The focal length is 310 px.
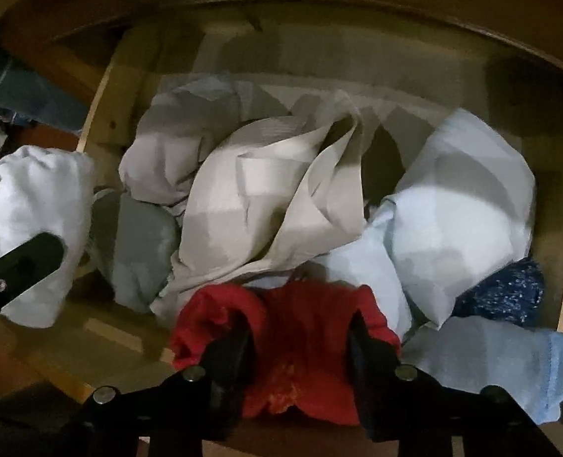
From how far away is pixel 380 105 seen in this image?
223 mm

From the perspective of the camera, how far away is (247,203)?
139mm

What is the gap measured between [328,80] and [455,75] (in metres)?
0.114

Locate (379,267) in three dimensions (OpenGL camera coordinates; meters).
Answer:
(0.050, -0.020, -0.151)

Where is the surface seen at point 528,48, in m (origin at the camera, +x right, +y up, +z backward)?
(0.103, 0.079, -0.081)

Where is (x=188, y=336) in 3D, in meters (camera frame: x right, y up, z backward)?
(-0.038, -0.043, -0.115)

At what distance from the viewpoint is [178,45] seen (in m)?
0.264

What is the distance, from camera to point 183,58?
261 mm

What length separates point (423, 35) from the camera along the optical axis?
209 millimetres

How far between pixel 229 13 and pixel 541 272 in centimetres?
32.3

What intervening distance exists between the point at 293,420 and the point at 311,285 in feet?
0.213

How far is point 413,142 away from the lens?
21.6 cm

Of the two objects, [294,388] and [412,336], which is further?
[412,336]

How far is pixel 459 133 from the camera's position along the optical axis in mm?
155

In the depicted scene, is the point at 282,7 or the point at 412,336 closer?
the point at 412,336

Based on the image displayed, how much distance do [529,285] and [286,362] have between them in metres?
0.138

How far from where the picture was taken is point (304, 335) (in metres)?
0.108

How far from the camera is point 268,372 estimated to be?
0.332ft

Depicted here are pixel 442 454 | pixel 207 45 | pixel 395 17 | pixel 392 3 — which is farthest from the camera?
pixel 207 45

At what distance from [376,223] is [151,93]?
0.791 feet

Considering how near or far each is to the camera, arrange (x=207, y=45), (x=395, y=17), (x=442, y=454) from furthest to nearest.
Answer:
1. (x=207, y=45)
2. (x=395, y=17)
3. (x=442, y=454)

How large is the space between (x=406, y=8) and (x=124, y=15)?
136 mm
